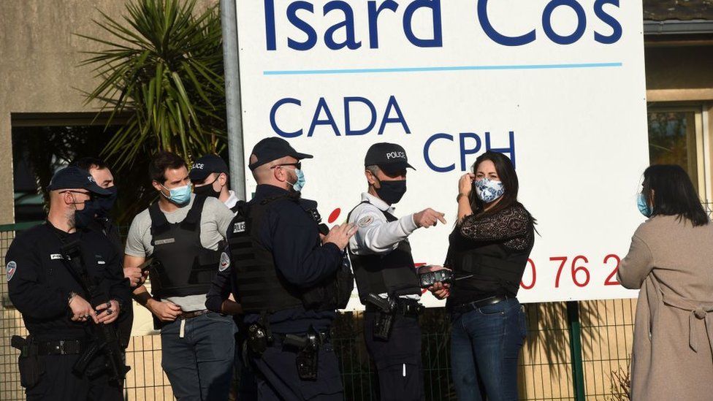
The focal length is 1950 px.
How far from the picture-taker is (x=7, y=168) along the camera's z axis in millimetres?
17797

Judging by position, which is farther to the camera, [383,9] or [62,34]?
[62,34]

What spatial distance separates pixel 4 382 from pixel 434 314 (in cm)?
384

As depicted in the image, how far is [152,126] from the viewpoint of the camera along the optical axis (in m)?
16.6

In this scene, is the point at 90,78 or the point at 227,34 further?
the point at 90,78

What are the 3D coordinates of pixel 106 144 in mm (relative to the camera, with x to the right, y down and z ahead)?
(-2629, -591, 20437)

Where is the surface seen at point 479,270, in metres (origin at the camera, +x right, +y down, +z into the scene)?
(0.68, 0.39, 10.72)

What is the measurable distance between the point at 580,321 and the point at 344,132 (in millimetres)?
4169

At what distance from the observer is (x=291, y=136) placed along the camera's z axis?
13.1 meters

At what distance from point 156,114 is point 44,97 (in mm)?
2184

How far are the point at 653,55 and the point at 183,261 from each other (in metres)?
9.30

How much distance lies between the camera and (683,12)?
17687 mm

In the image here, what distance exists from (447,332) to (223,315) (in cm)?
537

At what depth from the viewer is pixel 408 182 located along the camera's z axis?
13.4 m

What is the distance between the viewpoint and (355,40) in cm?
1341

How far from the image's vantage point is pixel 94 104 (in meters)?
18.1

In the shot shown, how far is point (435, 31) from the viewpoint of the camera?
13.6 meters

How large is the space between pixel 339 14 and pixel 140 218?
7.67 feet

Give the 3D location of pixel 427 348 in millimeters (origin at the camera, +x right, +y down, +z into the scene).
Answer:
(589, 1227, 16094)

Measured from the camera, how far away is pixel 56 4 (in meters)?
18.2

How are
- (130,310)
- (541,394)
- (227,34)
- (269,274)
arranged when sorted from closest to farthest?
(269,274)
(130,310)
(227,34)
(541,394)

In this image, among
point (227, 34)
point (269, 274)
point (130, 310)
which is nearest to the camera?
point (269, 274)

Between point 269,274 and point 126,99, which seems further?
point 126,99
